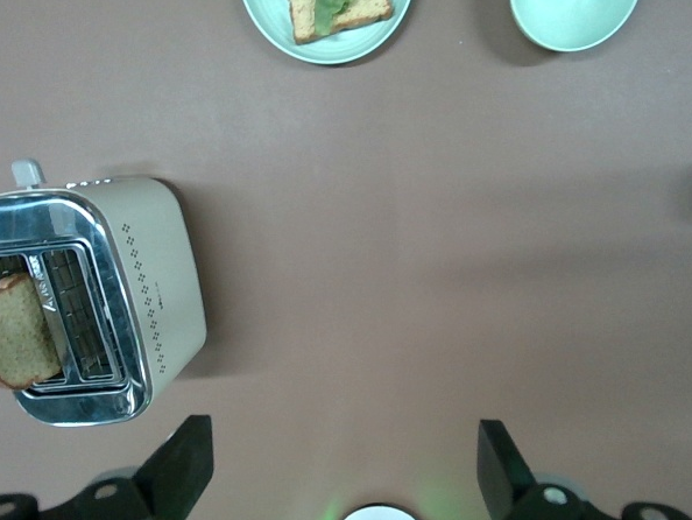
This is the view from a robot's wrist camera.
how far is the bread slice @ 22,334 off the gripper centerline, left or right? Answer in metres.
0.333 m left.
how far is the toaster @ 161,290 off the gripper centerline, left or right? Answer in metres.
0.229 m left.
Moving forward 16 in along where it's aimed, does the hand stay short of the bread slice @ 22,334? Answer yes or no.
No.
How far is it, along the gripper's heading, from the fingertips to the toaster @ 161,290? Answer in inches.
13.5 in.
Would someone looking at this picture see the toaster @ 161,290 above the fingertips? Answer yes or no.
Yes.
